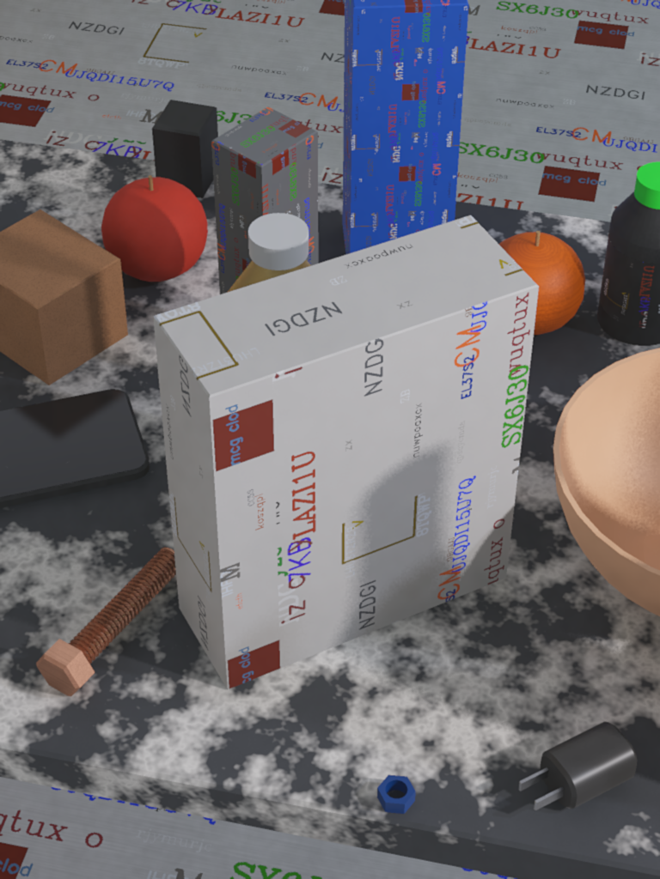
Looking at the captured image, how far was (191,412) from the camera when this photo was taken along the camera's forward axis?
77.4 centimetres

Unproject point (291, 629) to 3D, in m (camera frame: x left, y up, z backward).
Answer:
(0.019, -0.097, -0.875)

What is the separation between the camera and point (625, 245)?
103.4 cm

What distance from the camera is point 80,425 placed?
101.3cm

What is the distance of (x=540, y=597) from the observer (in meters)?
0.929

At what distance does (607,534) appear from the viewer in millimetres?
944

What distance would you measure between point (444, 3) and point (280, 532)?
346 millimetres

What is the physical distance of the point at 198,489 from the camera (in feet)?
2.648

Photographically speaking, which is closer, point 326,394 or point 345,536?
point 326,394

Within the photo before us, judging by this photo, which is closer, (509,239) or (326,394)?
(326,394)

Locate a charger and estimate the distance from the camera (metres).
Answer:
[584, 766], 0.819 metres

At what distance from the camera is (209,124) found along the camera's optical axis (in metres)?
1.167

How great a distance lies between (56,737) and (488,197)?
1.462 metres

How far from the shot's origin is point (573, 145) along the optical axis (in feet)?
7.518

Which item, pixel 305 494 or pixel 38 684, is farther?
pixel 38 684

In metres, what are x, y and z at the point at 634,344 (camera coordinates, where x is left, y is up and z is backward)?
(-0.191, 0.060, -1.078)

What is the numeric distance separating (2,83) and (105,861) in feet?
4.169

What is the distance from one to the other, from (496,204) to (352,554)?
1398mm
